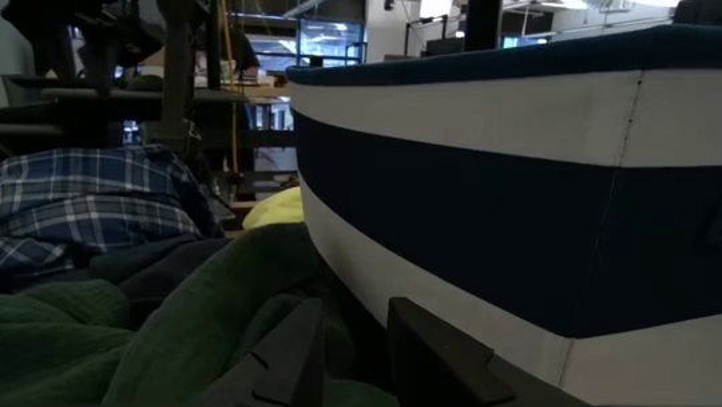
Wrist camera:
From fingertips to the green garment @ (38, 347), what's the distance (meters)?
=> 0.205
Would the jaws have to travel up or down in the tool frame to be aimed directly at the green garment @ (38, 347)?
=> down
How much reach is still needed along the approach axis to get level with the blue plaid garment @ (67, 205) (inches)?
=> 10.7
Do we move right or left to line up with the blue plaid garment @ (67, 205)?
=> left
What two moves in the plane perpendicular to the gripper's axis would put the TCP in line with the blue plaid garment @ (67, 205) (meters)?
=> 0.229 left, 0.048 down
